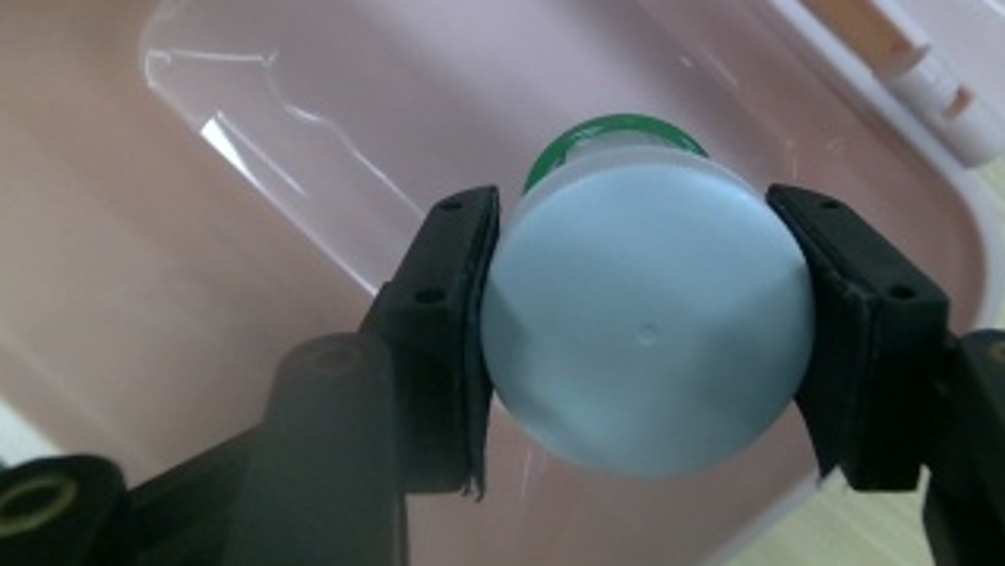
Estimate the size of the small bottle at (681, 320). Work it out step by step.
Actual span ~ 4.0 cm
Endpoints: (500, 238), (800, 374)
Span in pixels = sqrt((800 - 500)**2 + (374 - 238)**2) = 329 px
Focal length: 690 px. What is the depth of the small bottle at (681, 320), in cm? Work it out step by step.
Distance from the camera = focal length * actual span / span in pixels = 690 * 4.0 / 329 = 8.4 cm
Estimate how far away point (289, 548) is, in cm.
4.8
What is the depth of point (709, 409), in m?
0.08
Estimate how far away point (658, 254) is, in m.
0.08
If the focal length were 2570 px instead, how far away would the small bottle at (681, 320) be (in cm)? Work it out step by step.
Distance from the camera = focal length * actual span / span in pixels = 2570 * 4.0 / 329 = 31.2 cm
